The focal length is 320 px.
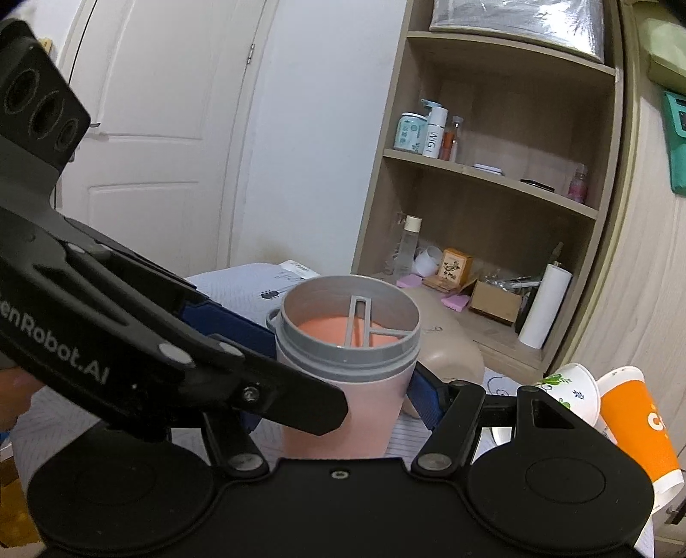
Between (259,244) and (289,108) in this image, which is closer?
(289,108)

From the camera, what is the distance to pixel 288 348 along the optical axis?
0.12 m

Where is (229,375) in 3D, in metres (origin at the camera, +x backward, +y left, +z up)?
(-0.071, 0.026, -0.018)

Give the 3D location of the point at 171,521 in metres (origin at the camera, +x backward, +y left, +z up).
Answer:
(-0.036, 0.026, -0.035)

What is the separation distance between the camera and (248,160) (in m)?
1.33

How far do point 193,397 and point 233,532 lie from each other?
28 mm

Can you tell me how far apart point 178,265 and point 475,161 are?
3.991 ft

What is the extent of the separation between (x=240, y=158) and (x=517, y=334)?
130.2cm

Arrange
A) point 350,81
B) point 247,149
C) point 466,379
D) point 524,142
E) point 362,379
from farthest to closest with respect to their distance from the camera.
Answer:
1. point 247,149
2. point 350,81
3. point 524,142
4. point 466,379
5. point 362,379

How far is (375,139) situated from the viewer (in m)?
1.00

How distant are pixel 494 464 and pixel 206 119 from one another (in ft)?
4.64

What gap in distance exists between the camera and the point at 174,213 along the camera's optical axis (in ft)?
3.81

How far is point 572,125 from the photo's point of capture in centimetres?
57.5

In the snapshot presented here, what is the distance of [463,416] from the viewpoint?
0.08 m

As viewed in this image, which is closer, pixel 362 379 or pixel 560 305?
pixel 362 379

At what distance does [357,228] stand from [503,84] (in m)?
0.69

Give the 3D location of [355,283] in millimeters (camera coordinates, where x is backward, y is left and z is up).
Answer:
(-147, -7, 7)

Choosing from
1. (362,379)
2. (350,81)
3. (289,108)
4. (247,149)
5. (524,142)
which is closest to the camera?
(362,379)

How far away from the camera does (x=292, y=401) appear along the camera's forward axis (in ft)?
0.29

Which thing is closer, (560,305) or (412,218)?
(560,305)

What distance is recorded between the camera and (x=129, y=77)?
2.397 ft

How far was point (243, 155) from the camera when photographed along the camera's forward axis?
4.310 feet

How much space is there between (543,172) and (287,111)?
3.307 feet
